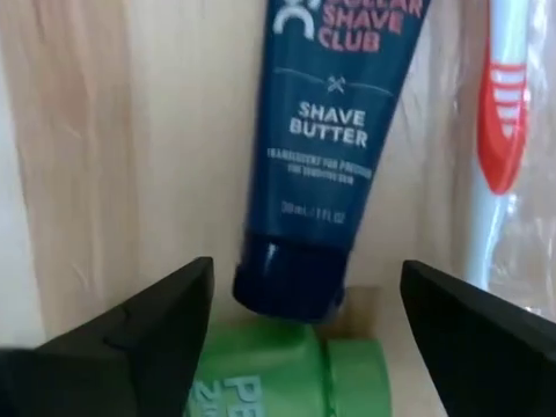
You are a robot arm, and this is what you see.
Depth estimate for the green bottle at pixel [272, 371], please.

I'd say 10.0 centimeters.

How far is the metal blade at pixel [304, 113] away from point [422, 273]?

I don't see any metal blade in this image.

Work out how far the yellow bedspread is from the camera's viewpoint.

I can't spot any yellow bedspread.

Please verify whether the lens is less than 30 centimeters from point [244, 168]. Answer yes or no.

yes

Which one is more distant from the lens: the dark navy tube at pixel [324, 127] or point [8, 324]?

Point [8, 324].

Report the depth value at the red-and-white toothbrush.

The red-and-white toothbrush sits about 9.5 centimeters away.

